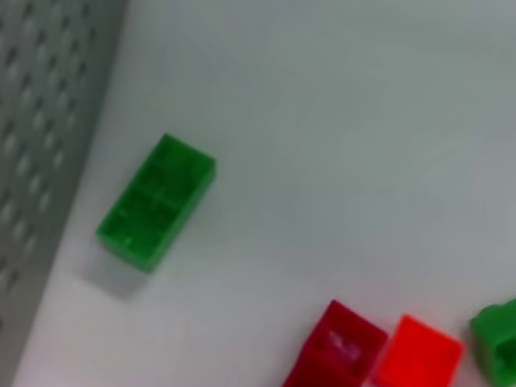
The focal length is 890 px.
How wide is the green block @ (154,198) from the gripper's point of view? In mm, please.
17 millimeters
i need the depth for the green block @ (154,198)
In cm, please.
22.3 centimeters
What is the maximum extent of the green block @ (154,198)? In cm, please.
3.3 centimeters
